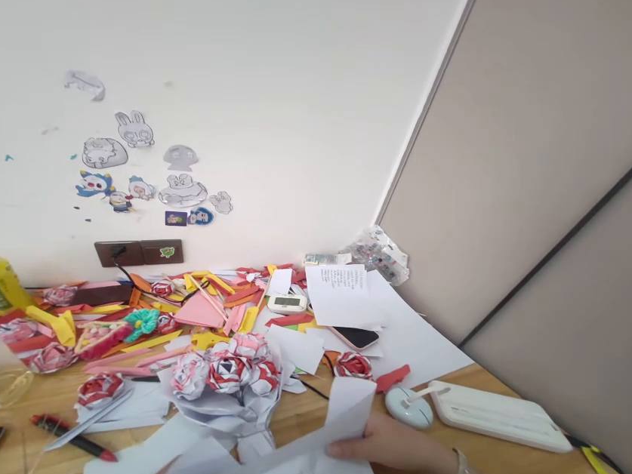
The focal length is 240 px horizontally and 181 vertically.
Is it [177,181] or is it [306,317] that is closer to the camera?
[177,181]

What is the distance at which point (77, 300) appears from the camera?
416 mm

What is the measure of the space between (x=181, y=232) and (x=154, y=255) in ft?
0.310

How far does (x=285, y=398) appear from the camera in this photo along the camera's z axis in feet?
1.136

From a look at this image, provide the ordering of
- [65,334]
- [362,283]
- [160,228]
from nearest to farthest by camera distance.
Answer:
[65,334], [160,228], [362,283]

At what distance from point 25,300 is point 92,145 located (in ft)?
1.343

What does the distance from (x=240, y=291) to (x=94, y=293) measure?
0.307m

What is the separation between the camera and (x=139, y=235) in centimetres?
46.1

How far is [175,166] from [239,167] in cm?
23.0

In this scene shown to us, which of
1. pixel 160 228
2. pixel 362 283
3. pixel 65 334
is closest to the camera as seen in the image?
pixel 65 334

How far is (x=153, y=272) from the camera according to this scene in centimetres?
51.7

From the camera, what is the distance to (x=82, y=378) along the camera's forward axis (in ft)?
0.992

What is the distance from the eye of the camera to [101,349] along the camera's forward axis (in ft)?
1.082

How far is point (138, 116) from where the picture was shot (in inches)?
14.10

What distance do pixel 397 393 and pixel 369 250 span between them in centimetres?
42.1

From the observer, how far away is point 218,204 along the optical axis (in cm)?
50.0

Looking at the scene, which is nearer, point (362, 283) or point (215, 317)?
point (215, 317)

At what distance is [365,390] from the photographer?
0.251 metres

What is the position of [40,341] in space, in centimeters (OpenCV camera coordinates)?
(-46.1, 23.4, 32.2)

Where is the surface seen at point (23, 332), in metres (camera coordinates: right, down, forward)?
(-0.493, 0.215, 0.320)

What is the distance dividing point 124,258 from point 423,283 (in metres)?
0.701

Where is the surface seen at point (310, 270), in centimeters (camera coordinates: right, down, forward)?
(-1.8, 11.4, 61.7)

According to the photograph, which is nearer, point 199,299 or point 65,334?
point 65,334
